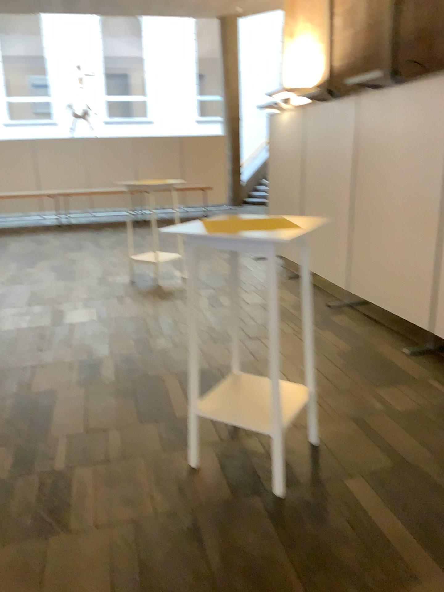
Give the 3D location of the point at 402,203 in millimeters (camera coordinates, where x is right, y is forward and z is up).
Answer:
(1414, 3875, 715)

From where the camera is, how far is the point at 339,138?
15.4 feet

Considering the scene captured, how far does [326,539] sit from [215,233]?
1334mm

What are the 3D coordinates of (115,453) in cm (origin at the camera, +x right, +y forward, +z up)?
(-56, 257, -83)

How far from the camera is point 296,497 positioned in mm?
2197

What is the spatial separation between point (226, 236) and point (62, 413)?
1656mm

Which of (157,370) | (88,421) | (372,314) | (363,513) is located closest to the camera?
(363,513)

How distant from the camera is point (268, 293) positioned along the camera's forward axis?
209 centimetres

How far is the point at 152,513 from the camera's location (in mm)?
2133

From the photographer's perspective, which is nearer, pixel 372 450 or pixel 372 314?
pixel 372 450

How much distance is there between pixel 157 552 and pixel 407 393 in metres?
1.89

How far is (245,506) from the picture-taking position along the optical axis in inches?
84.8

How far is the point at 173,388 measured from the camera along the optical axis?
128 inches

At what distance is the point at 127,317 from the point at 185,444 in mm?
2284

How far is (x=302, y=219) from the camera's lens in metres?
2.18

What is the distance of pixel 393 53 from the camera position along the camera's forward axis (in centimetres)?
424

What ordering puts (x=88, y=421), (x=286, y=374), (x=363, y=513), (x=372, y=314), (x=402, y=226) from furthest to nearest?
(x=372, y=314)
(x=402, y=226)
(x=286, y=374)
(x=88, y=421)
(x=363, y=513)

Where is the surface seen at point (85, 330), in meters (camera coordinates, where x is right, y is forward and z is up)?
(-1.23, 4.39, -0.33)

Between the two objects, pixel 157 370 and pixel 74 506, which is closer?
pixel 74 506

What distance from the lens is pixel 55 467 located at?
2469 mm

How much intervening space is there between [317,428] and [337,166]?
305 centimetres

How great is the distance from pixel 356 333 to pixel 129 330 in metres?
1.96
